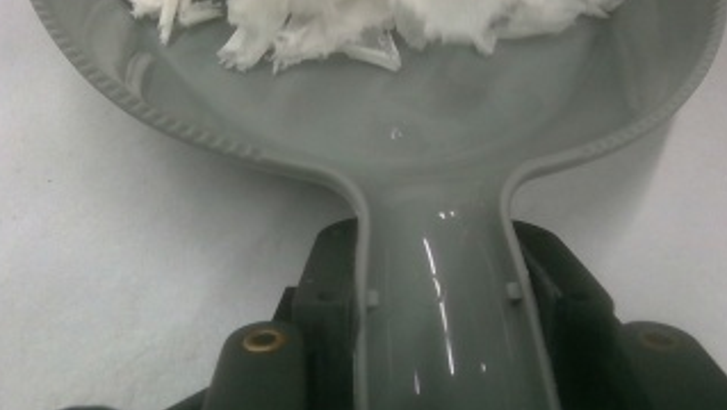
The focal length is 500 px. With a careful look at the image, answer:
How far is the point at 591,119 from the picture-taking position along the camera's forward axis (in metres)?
0.160

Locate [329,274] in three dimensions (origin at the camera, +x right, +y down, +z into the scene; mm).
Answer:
(-6, 12, 82)

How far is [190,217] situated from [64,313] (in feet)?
0.137

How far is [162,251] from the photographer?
0.147m

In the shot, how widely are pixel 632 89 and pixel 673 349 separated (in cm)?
12.0

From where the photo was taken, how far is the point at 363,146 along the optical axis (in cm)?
16.0

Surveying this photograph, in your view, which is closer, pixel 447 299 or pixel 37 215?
pixel 447 299

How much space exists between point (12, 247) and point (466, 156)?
13.7 cm

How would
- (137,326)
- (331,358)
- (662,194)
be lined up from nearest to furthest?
(331,358) → (137,326) → (662,194)

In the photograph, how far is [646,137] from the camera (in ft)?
0.579

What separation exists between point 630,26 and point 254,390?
179mm

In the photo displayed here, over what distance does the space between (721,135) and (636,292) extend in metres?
0.079

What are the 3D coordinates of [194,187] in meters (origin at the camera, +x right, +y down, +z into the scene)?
(-0.050, -0.005, 0.151)

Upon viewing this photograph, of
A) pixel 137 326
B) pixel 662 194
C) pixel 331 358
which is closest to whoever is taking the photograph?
pixel 331 358

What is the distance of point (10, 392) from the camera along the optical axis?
0.127 m

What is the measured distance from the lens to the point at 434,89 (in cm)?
17.3

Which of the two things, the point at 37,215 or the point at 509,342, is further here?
the point at 37,215

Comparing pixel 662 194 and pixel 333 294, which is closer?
pixel 333 294

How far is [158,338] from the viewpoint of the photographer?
136mm

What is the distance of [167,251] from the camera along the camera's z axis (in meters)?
0.147

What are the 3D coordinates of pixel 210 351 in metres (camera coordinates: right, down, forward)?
(-0.041, 0.040, 0.134)

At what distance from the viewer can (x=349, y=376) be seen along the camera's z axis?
2.93 inches

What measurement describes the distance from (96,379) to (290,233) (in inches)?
2.48
